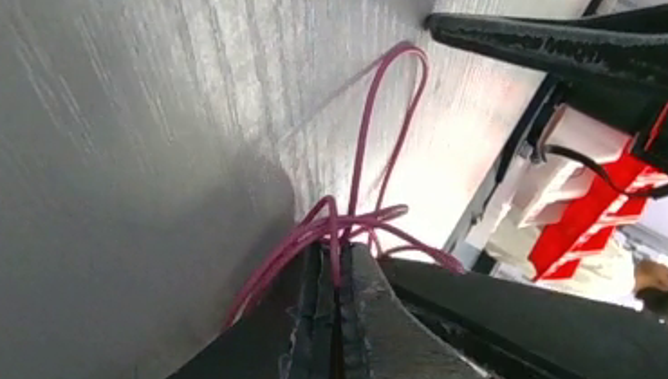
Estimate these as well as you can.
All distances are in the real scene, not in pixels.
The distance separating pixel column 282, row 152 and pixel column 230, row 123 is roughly 2.5 cm.
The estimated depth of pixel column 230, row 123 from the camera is 10.9 cm.
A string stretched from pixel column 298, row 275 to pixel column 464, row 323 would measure 4.8 cm.
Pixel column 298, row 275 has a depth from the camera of 11.8 cm.
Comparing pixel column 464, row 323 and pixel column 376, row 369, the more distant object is pixel column 464, row 323.
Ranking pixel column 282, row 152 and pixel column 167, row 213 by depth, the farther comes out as pixel column 282, row 152.
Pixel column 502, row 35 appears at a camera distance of 15.0 cm.
